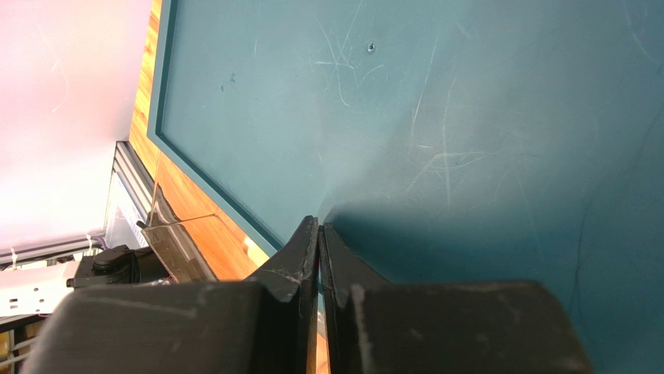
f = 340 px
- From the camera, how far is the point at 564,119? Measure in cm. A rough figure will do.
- About 9 cm
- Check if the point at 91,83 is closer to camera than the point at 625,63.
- No
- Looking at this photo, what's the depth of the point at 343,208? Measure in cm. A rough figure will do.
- About 15 cm
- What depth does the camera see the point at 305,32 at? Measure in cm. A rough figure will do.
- About 15 cm
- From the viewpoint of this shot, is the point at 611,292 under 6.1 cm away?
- No
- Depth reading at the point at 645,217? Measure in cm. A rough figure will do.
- About 8 cm
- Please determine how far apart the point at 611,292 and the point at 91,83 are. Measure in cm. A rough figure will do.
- About 76 cm
